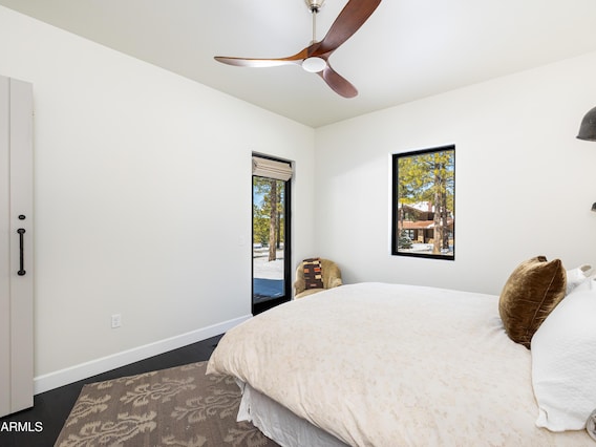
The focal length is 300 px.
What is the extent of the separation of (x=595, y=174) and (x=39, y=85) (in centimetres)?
432

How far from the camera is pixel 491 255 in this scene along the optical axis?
112 inches

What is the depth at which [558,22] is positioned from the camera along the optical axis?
2.03 metres

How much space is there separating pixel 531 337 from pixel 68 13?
3.38m

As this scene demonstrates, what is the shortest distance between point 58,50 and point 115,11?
2.03 ft

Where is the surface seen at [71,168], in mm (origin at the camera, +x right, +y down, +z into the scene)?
(-1740, -425, 2321)

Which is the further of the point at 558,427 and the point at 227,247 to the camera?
the point at 227,247

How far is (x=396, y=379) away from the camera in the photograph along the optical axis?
44.0 inches

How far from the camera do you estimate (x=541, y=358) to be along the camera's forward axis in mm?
1057

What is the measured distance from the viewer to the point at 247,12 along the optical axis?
2005 mm

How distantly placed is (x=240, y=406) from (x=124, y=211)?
6.07 ft

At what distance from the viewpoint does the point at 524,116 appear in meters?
2.67

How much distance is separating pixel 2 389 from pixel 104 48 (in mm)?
2558

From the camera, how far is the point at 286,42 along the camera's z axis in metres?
2.32

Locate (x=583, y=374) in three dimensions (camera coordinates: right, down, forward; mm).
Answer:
(878, 462, 888)

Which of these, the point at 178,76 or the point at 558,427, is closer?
the point at 558,427

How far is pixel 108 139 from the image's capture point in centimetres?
250

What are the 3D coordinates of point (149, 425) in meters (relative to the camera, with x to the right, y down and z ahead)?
(-0.87, 1.19, 1.76)

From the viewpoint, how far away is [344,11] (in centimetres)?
146

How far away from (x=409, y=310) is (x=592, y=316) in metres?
0.93

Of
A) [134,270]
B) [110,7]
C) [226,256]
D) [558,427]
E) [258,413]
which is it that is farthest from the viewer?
[226,256]

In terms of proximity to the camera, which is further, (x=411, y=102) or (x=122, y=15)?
(x=411, y=102)

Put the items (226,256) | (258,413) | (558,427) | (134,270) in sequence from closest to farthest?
(558,427) → (258,413) → (134,270) → (226,256)
